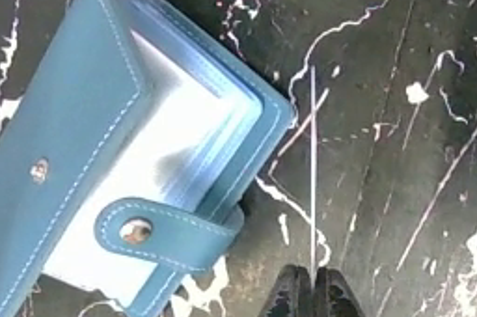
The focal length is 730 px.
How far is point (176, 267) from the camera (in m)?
0.24
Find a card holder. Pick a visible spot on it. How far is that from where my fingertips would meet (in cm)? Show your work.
Where the fingertips would meet: at (315, 291), depth ~ 14.9 cm
Card holder: at (86, 146), depth ~ 20.5 cm
Ahead = object depth - fingertip depth = 20.5 - 14.9 = 5.6 cm
Right of the fingertips ~ -6.5 cm
Down from the fingertips ~ -3.3 cm
Straight-line distance = sqrt(ahead**2 + right**2 + down**2) = sqrt(5.6**2 + (-6.5)**2 + (-3.3)**2) = 9.2 cm
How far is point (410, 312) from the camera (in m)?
0.25
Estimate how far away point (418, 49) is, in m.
0.22
